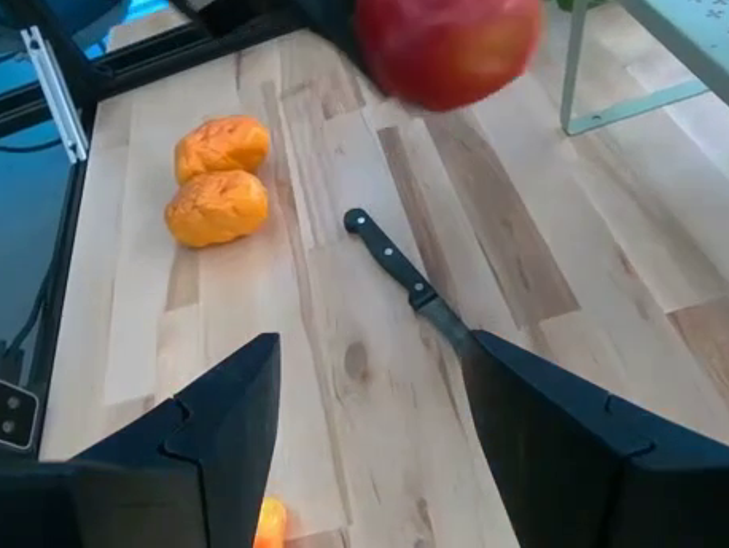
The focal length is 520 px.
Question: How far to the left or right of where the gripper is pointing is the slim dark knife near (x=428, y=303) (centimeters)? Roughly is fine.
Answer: right 6 cm

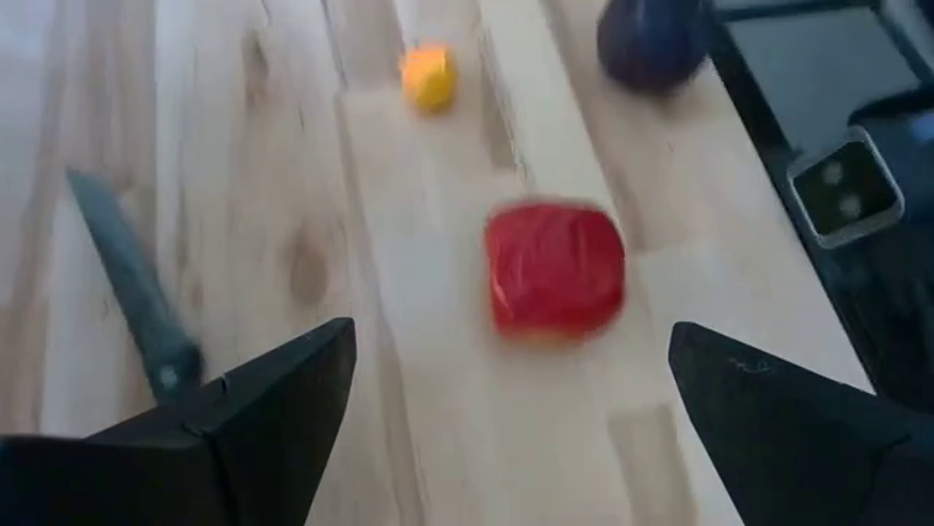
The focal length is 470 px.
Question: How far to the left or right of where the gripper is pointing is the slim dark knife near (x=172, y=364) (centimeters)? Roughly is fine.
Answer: left 13 cm

